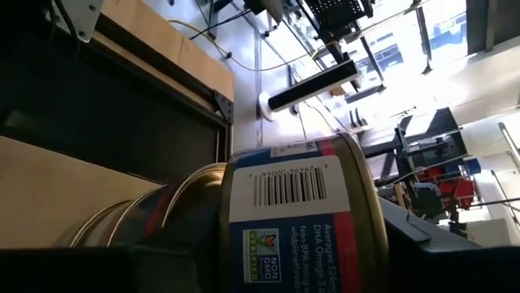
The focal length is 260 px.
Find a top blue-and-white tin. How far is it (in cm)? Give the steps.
Location: (301, 212)
Opposite edges: (219, 212), (381, 212)
Span in pixels = 381 - 219 = 162 px
Physical span: about 4.4 cm
Distance = focal length * physical span / span in pixels = 260 * 4.4 / 162 = 7.1 cm
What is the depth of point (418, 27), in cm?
411.3
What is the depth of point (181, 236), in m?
0.062
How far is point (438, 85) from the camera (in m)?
4.640
